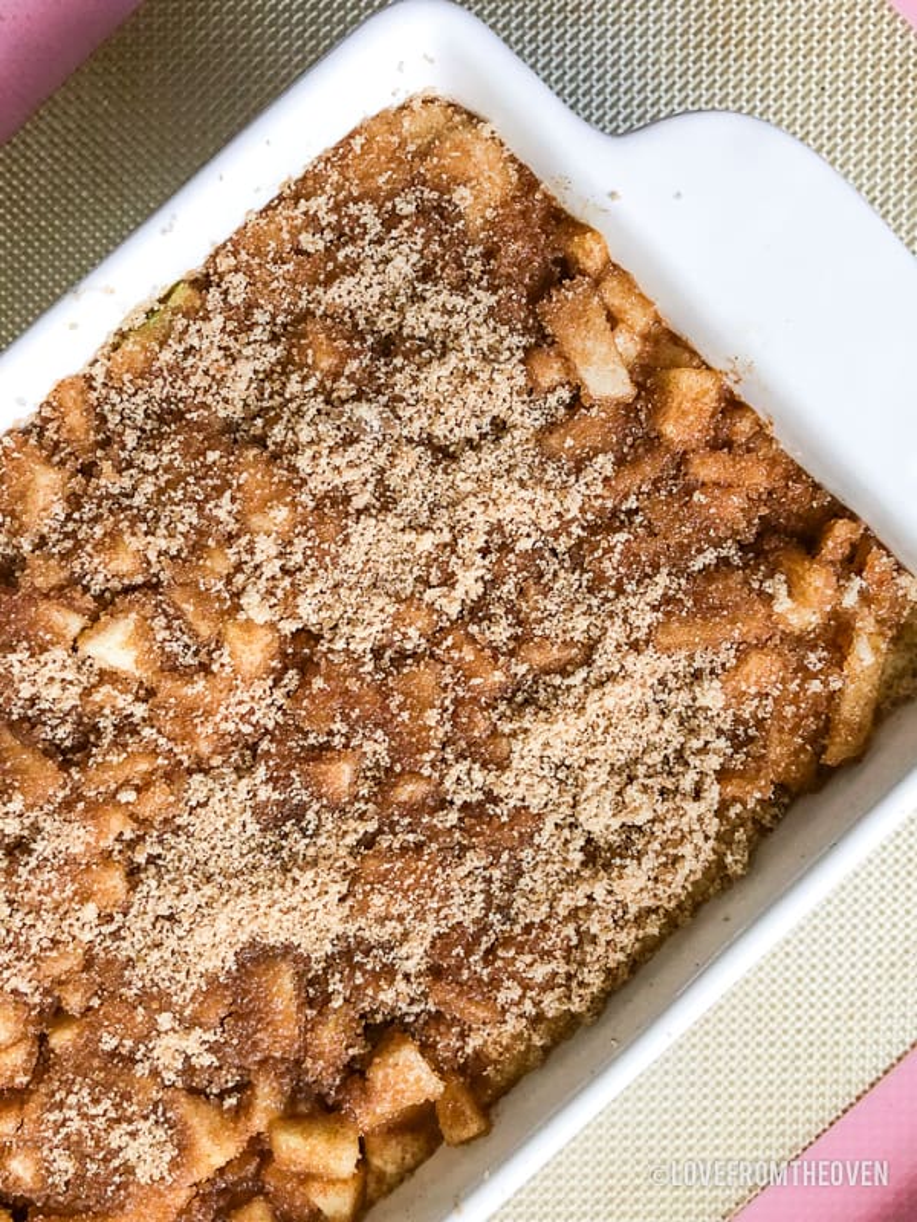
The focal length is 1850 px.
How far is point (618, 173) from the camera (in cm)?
44.7
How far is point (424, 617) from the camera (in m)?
0.470
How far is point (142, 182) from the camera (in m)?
0.519
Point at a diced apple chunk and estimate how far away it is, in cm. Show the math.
Location: (858, 692)
Edge pixels: (835, 767), (871, 613)
Size in pixels = sqrt((871 - 835)^2 + (767 - 613)^2) = 158 px
Physical size ≈ 4.1 cm
Distance from the camera = focal length * physical size / size in pixels = 1850 * 4.1 / 158 = 48.0 cm
